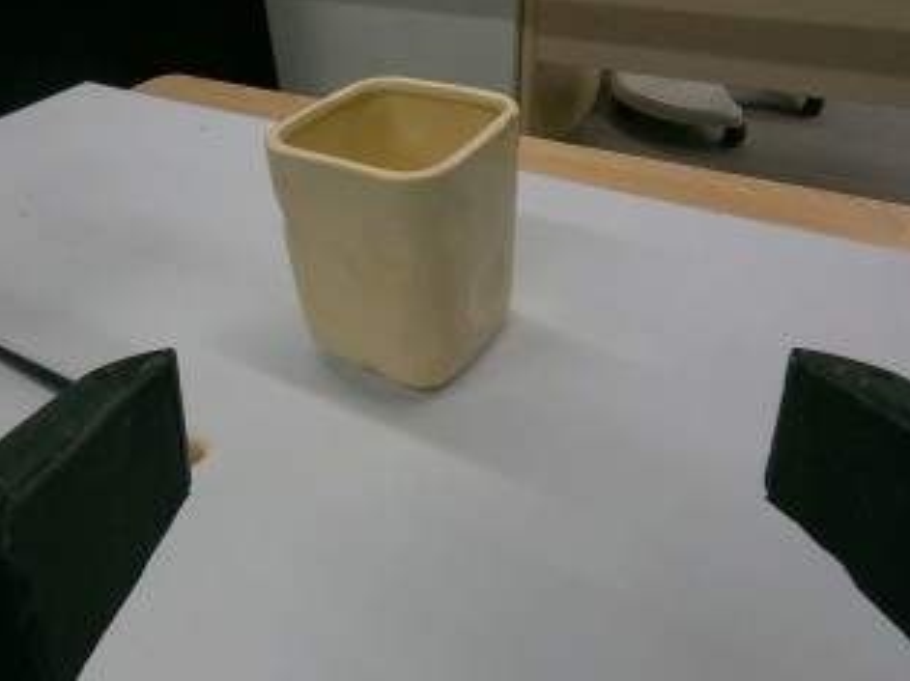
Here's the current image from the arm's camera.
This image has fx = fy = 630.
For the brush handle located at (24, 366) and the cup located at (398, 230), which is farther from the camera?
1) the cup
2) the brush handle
2
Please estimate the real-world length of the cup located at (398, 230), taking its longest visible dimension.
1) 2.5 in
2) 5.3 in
2
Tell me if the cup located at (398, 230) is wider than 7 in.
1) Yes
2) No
2
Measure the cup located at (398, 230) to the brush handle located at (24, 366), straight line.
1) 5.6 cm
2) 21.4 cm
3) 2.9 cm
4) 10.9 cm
2
